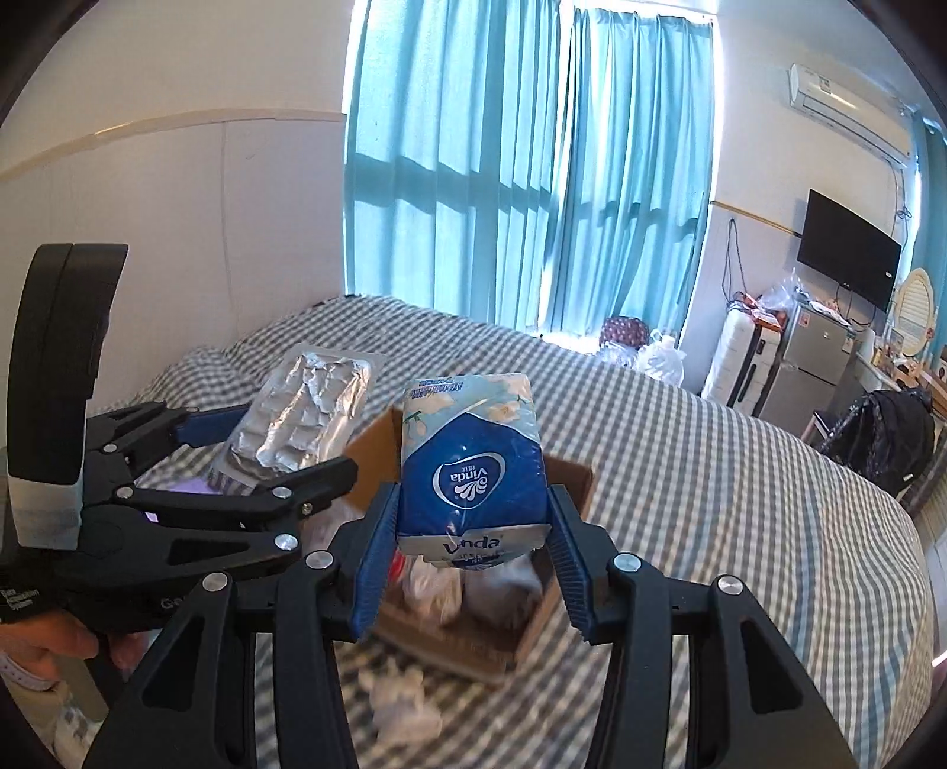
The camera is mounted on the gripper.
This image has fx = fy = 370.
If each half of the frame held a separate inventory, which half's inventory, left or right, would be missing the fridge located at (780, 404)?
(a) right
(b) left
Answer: b
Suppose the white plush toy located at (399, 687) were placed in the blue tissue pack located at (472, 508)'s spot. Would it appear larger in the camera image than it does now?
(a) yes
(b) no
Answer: a
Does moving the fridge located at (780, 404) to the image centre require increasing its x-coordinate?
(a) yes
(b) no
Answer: b
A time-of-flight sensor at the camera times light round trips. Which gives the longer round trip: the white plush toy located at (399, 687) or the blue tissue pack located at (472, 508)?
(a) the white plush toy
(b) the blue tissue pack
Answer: a
